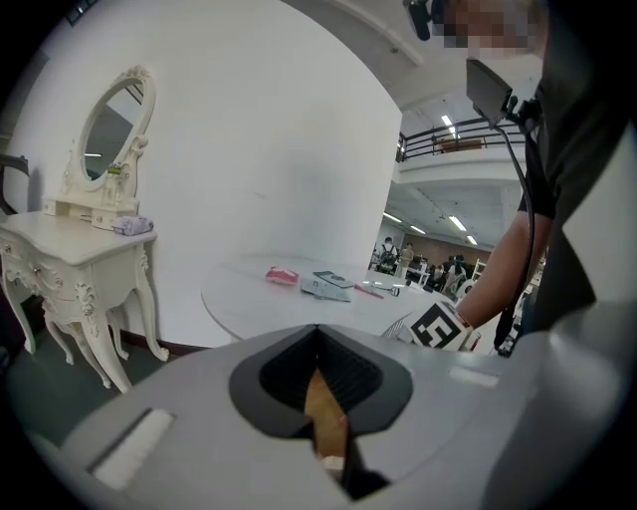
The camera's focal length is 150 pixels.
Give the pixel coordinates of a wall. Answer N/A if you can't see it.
(279, 160)
